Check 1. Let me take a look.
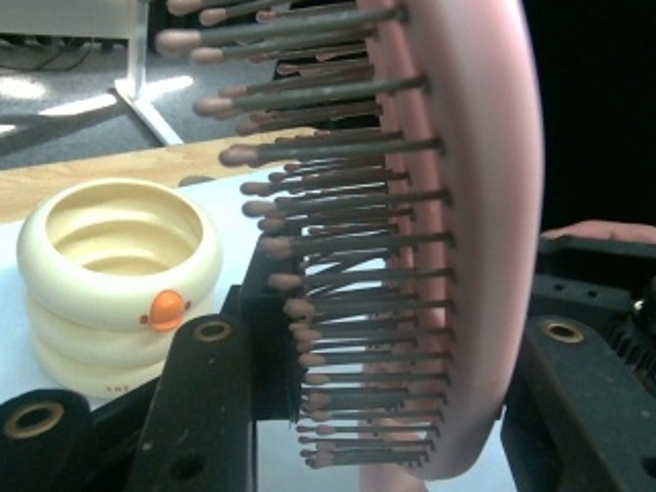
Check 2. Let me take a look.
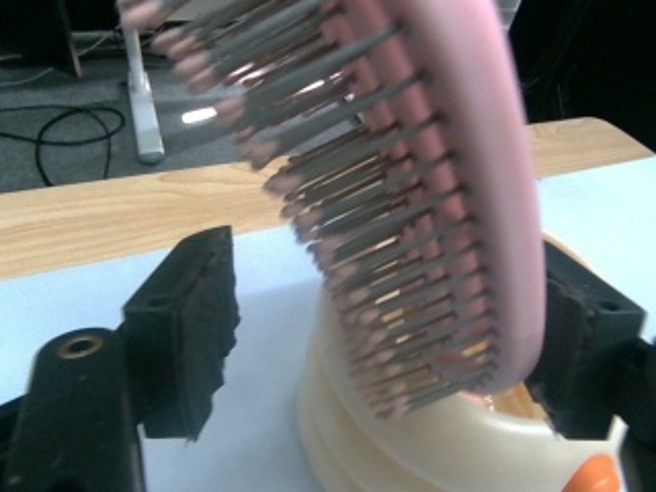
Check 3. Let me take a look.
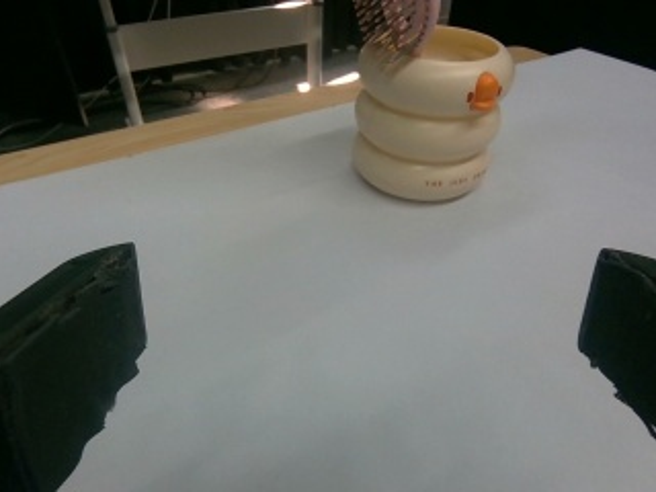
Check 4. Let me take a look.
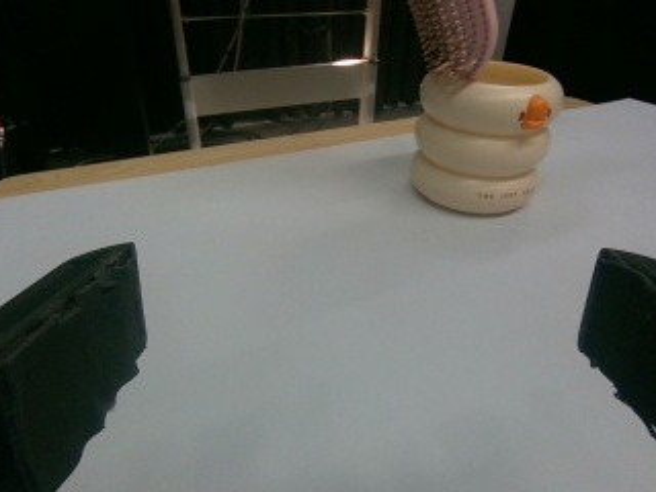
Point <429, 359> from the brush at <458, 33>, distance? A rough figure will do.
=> 21 cm
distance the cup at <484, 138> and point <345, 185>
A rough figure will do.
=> 12 cm
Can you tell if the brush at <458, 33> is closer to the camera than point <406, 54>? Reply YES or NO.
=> YES
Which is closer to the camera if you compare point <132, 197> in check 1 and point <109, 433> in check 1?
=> point <109, 433> in check 1
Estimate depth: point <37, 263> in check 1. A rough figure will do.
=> 21 cm
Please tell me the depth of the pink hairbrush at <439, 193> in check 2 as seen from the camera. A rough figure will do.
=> 5 cm
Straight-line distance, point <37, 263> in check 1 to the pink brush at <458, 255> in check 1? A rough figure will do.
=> 21 cm
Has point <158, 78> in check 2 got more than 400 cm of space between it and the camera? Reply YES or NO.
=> NO
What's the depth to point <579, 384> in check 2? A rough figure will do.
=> 7 cm
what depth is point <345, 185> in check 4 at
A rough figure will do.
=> 39 cm
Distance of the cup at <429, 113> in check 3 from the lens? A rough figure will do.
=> 28 cm
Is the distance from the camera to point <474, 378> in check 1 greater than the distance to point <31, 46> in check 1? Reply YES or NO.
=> NO
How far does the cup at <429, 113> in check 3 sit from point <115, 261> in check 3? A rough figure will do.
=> 24 cm
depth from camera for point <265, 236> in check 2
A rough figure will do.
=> 27 cm
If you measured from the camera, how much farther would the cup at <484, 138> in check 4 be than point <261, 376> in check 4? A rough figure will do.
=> 10 cm
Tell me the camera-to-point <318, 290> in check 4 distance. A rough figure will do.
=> 27 cm
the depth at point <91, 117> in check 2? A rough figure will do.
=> 139 cm
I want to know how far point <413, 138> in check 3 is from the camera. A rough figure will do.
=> 29 cm
